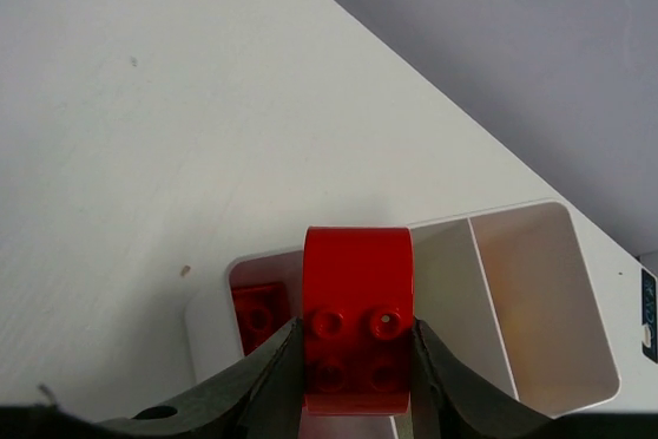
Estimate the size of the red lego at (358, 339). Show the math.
Actual size ≈ 5.6 cm
Endpoints: (358, 229), (358, 414)
Apparent size = 414 − 229 = 185 px
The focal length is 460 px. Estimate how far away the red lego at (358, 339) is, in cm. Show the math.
Distance = focal length × actual size / apparent size = 460 × 5.6 / 185 = 13.9 cm
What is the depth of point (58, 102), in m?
0.225
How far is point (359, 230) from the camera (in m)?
0.141
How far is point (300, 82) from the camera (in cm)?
31.7
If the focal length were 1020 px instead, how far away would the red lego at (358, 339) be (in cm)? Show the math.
Distance = focal length × actual size / apparent size = 1020 × 5.6 / 185 = 30.9 cm
